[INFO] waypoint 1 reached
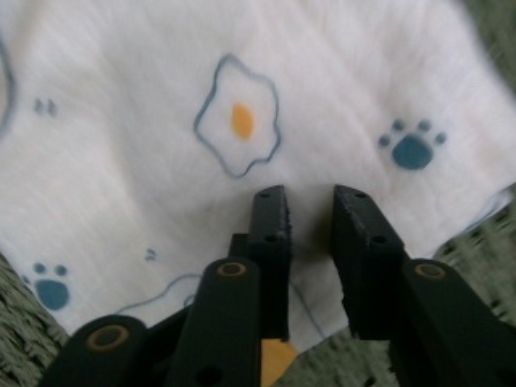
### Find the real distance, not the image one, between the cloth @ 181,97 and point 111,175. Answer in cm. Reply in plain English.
The actual distance between the cloth @ 181,97 and point 111,175 is close to 2.6cm.

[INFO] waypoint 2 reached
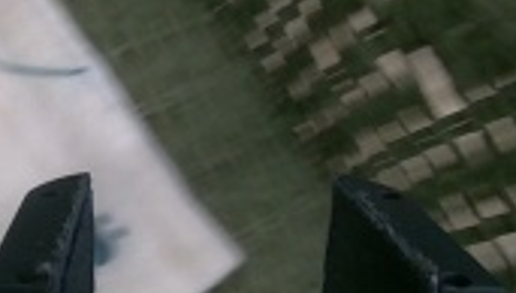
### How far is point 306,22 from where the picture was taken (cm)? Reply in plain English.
From the lens, point 306,22 is about 19.5cm away.

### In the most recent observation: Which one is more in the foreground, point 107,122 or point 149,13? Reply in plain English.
Of point 107,122 and point 149,13, nearest the camera position is point 107,122.

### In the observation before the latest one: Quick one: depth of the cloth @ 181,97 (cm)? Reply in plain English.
In camera coordinates, the cloth @ 181,97 has a depth of 8.5cm.

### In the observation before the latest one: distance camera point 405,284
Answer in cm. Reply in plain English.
The distance between the lens and point 405,284 is 6.6cm.

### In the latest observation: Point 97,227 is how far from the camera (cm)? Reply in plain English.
Measured from the camera, point 97,227 is 17.4cm away.

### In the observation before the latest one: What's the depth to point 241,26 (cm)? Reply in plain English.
Relative to the camera, point 241,26 sits at a depth of 9.6cm.

